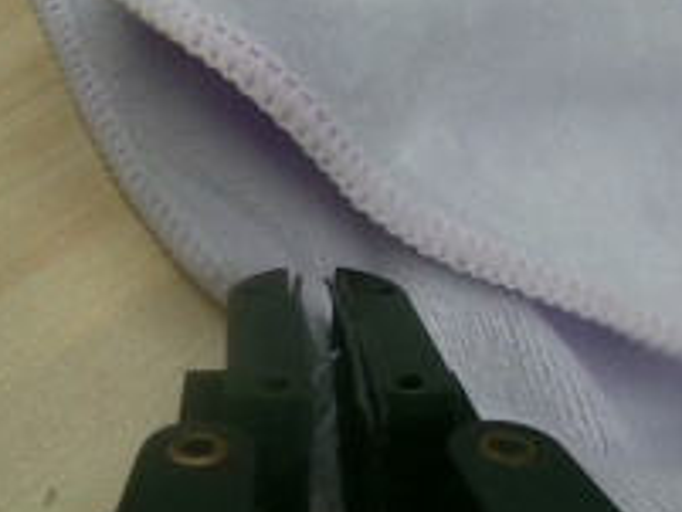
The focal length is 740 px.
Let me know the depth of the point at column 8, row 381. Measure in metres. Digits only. 0.10
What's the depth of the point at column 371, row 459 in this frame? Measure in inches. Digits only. 3
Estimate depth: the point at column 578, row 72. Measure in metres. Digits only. 0.18
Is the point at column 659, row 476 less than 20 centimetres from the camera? yes
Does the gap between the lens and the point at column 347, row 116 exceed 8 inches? no
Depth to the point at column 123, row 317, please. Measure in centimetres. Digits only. 11
